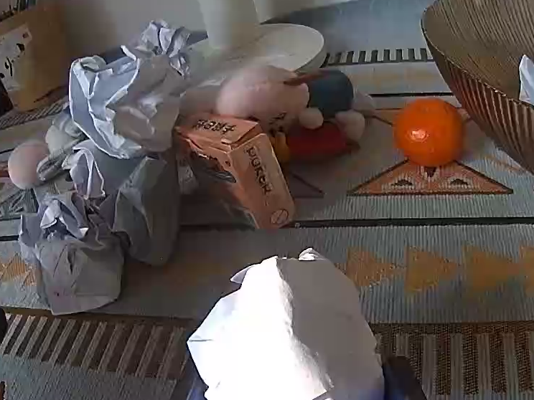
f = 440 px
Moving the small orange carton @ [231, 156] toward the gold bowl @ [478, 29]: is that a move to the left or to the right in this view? right
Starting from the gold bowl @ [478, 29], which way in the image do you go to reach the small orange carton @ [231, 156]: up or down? down
